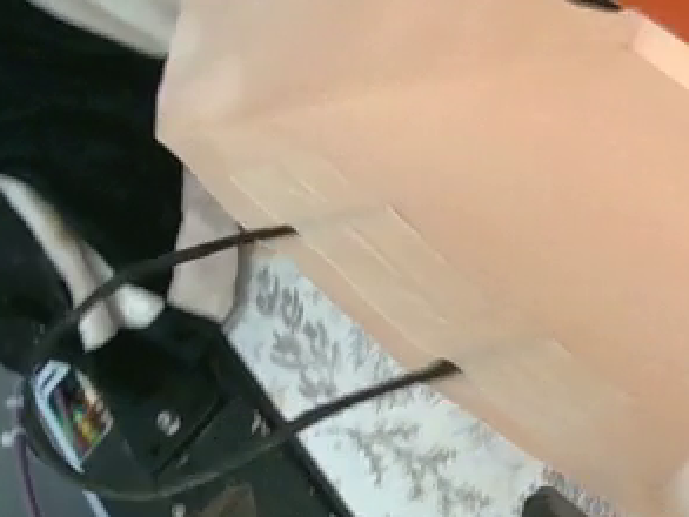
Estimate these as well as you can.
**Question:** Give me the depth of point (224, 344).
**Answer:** approximately 0.617m

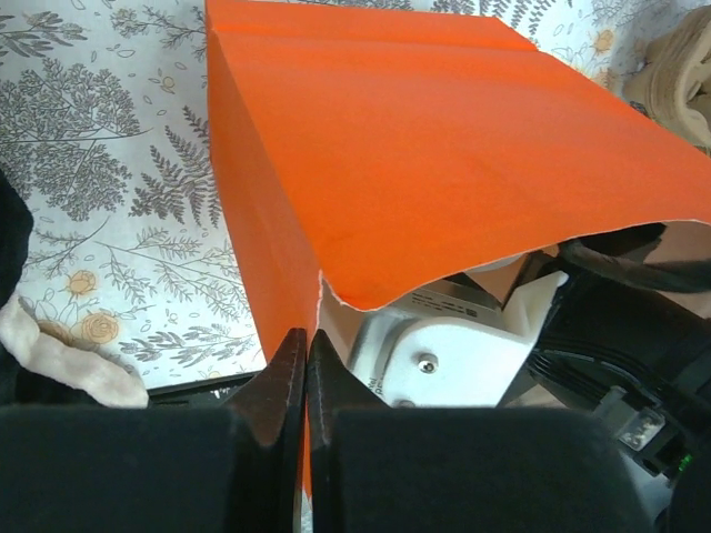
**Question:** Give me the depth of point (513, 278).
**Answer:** approximately 0.165m

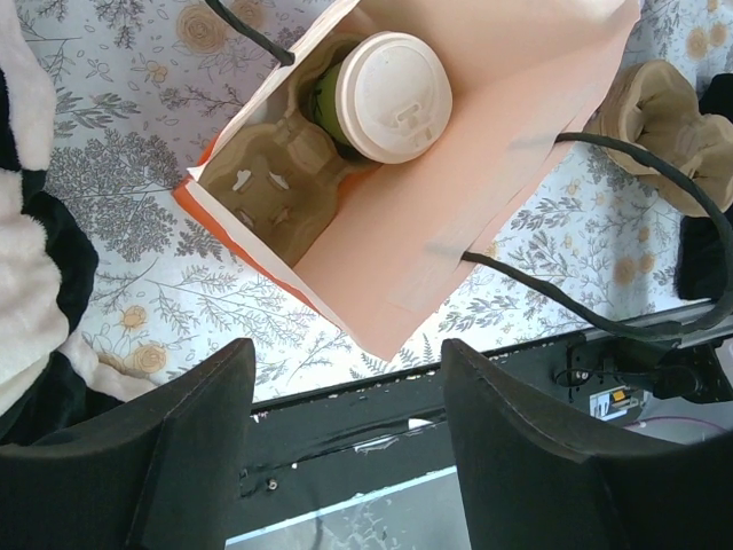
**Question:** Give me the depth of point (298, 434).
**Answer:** approximately 0.490m

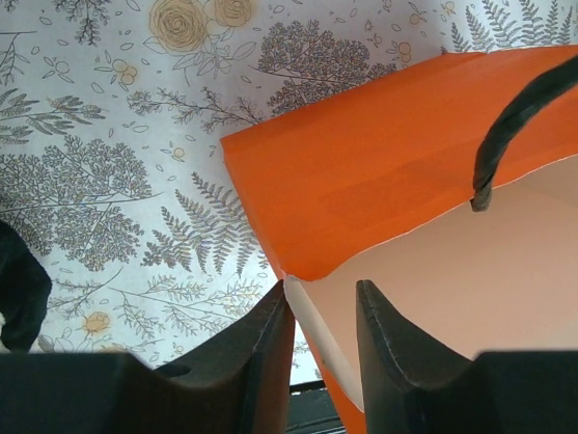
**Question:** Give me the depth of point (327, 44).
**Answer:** approximately 0.355m

